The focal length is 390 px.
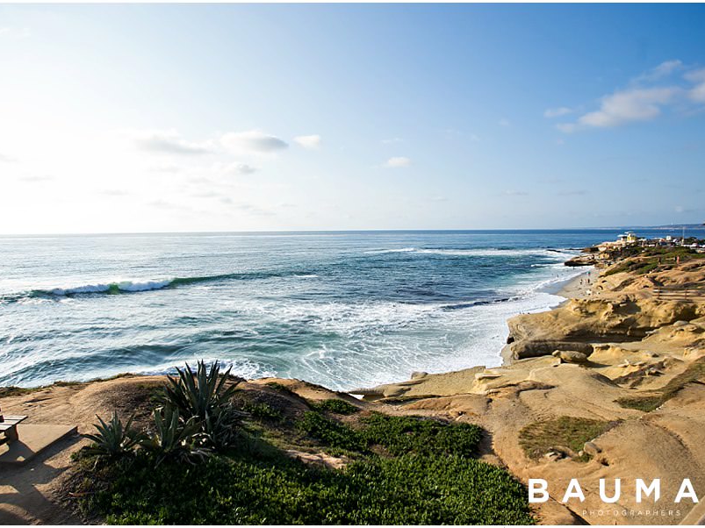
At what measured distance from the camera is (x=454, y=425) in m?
8.73

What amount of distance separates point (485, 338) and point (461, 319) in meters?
4.21

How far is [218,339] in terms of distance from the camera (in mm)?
20626

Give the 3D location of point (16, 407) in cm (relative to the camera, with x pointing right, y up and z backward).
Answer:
(-683, -293, -820)

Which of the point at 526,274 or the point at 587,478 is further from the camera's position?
the point at 526,274

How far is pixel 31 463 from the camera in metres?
5.78

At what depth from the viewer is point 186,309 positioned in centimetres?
2819

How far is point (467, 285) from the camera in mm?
37592

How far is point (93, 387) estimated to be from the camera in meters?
9.05

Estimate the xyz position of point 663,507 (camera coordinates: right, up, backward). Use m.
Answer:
(4.33, -3.40, -5.37)

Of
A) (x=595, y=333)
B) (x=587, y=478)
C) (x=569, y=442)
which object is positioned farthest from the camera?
(x=595, y=333)

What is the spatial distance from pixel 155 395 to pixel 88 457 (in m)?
2.20

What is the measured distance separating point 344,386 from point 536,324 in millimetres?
9660

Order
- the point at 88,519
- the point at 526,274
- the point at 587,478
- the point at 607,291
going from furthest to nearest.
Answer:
the point at 526,274 > the point at 607,291 > the point at 587,478 > the point at 88,519

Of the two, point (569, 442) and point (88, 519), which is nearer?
point (88, 519)

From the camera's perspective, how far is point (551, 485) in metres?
6.25

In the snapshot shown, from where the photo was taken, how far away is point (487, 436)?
8438mm

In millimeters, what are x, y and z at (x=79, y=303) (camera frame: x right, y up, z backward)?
(-21087, -3115, -31052)

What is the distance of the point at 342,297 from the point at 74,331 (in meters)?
17.6

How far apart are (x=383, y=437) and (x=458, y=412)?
2.74 meters

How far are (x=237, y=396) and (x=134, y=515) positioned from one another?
13.4 feet

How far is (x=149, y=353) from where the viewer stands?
19.1m

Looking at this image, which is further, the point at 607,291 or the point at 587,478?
the point at 607,291
